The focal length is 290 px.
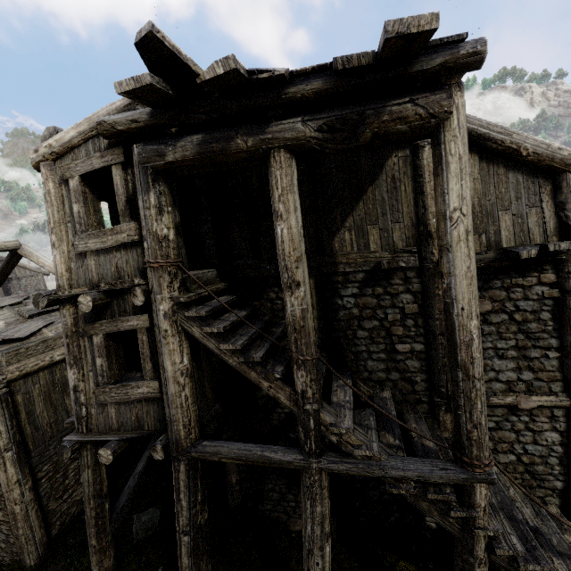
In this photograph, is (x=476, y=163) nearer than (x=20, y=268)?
Yes

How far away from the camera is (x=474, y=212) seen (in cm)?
557

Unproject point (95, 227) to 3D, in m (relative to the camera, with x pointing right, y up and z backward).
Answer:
(-3.51, 1.07, -5.29)

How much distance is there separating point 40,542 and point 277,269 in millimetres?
9586

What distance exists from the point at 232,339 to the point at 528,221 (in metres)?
5.94

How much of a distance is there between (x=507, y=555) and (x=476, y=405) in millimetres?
2316

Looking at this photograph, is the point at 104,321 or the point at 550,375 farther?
the point at 550,375

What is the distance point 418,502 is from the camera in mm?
4270

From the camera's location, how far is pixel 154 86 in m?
3.38

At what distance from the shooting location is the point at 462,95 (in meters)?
3.58

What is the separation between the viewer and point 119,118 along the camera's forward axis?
4.26 metres

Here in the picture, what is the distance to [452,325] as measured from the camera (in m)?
3.89

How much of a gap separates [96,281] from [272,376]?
3700 millimetres

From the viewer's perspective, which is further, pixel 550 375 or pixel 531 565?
pixel 550 375

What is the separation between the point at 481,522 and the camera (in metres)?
4.05

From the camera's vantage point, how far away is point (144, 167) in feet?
14.7

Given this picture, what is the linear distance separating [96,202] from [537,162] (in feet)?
26.7

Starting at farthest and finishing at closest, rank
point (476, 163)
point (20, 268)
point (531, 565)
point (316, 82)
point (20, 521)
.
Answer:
point (20, 268), point (20, 521), point (476, 163), point (531, 565), point (316, 82)

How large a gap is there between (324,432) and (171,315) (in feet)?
10.2

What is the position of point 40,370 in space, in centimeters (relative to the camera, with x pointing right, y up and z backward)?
(-714, -248, -832)

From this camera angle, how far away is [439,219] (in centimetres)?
384

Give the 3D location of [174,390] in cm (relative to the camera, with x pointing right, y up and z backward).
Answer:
(-190, -179, -488)

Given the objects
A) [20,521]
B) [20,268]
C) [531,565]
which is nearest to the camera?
[531,565]
